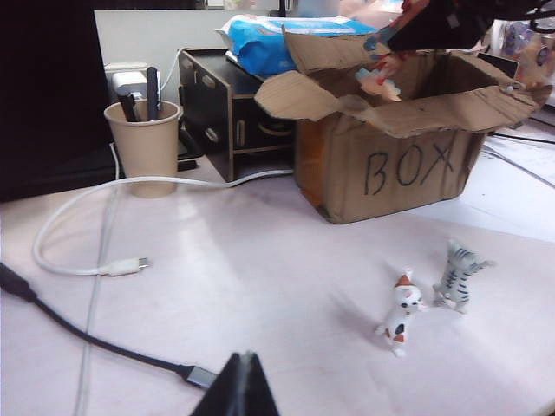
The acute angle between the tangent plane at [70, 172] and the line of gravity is 80 deg.
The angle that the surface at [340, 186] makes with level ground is 89 deg.
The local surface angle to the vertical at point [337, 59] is 57 deg.
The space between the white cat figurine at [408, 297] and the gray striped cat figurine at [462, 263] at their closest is 2.0 inches.
